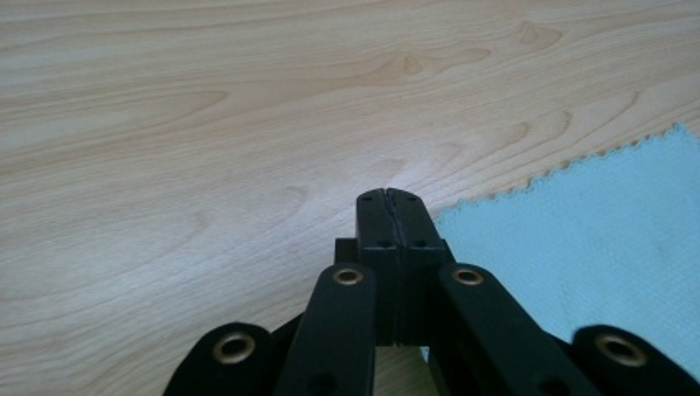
I want to know how far the cloth at (595, 223) is from the spot at pixel (324, 179).
about 13.8 cm
In this image, is the spot at pixel (56, 157) over 35 cm away from the camera? (Y/N)
N
Camera distance of the cloth at (595, 223)?
about 17.9 cm
the camera and the spot at pixel (203, 111) less than 40 cm apart? (Y/N)
Y
The spot at pixel (543, 35) farther than the spot at pixel (319, 47) by?
about 4.4 cm
I want to know how far the spot at pixel (203, 111) is from the spot at pixel (75, 106).
about 5.5 cm
Give me the depth of the spot at pixel (45, 314).
about 12.1 cm
